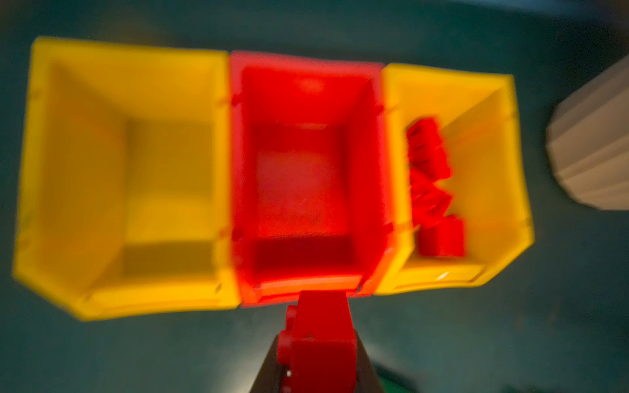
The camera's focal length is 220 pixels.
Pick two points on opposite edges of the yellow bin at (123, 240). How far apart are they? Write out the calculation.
Real span ≈ 19.0 cm
Opposite edges: (124, 315), (143, 46)
Apparent span = sqrt((143 - 124)^2 + (315 - 46)^2) = 270 px
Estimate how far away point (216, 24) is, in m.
0.24
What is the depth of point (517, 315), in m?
0.26
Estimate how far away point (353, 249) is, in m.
0.22
